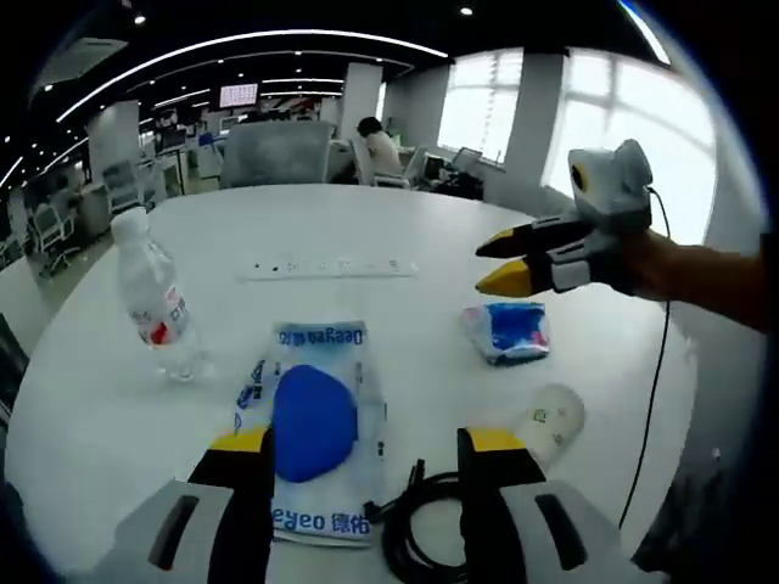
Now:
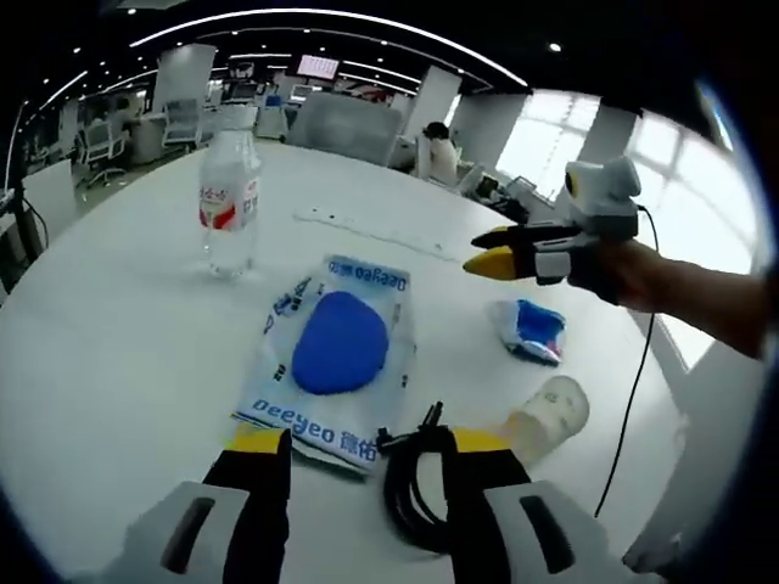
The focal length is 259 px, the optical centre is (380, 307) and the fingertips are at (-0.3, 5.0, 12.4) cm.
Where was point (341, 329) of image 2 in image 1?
[307, 407]
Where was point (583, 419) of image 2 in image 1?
[579, 423]
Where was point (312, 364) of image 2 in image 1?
[289, 453]
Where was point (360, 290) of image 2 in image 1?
[317, 357]
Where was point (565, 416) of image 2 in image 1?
[558, 430]
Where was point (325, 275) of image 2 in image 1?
[278, 351]
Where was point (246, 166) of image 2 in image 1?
[156, 275]
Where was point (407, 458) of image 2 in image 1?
[401, 515]
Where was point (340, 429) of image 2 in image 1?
[330, 513]
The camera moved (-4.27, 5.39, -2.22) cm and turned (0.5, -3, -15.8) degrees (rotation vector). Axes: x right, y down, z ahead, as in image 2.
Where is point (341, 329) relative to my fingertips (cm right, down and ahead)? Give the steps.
Match in image 1: (307, 407)
Lens distortion: too large to triangulate
Estimated depth ≈ 23.7 cm
Right of the camera = (x - centre x) × depth / focal length = (341 - 380) × 23.7 / 259 = -3.6 cm
Down from the camera = (y - centre y) × depth / focal length = (329 - 307) × 23.7 / 259 = 2.0 cm
Offset = (right, down, depth) - fingertips = (-3.6, 2.0, 23.7) - (-0.3, 5.0, 12.4) = (-3.3, -3.0, 11.3) cm
Between the fingers? no
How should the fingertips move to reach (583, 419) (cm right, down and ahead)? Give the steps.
Match in image 1: (579, 423)
Lens distortion: too large to triangulate
Estimated depth ≈ 17.8 cm
Right of the camera ≈ 20.0 cm
Down from the camera ≈ 11.0 cm
Offset = (right, down, depth) - fingertips = (20.0, 11.0, 17.8) - (-0.3, 5.0, 12.4) = (20.3, 6.0, 5.4) cm
Between the fingers? no
